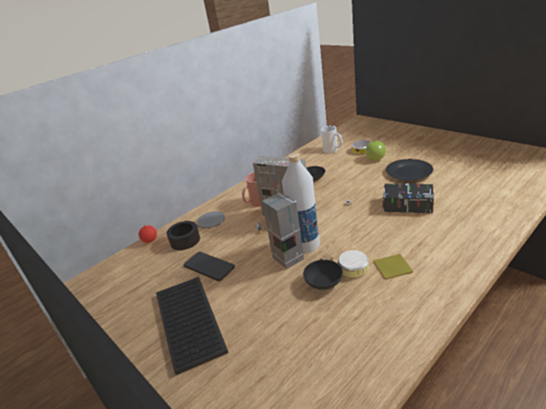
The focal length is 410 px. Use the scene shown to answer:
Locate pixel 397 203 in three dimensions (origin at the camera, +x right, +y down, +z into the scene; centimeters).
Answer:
(41.0, -0.4, 135.9)

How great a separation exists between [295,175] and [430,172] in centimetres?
65.4

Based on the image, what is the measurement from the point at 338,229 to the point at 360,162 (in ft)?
1.565

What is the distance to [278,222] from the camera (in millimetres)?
1131

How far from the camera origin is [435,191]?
57.16 inches

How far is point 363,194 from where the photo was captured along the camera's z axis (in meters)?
1.502

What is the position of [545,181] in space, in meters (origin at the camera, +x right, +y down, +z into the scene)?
(0.926, -0.080, 1.406)

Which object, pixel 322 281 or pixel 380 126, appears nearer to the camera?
pixel 322 281

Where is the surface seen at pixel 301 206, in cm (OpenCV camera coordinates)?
(8.1, 0.6, 117.9)

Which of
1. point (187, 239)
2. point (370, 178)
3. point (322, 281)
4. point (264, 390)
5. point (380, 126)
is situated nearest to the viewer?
point (264, 390)

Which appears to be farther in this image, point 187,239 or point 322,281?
point 187,239

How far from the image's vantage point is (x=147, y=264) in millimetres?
1337

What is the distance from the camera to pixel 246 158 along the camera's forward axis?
2.037 metres

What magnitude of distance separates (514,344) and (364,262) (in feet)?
2.964

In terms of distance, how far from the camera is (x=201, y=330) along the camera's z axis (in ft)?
3.421

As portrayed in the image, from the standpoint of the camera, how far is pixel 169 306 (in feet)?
3.731

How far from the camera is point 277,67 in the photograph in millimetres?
2007

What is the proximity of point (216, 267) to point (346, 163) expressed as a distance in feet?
2.515

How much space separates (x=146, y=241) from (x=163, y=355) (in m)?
0.500

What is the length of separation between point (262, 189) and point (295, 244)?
29.1cm

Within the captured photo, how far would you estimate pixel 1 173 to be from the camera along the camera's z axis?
132.2 centimetres

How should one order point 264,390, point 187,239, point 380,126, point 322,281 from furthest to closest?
point 380,126, point 187,239, point 322,281, point 264,390

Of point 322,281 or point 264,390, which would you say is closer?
point 264,390
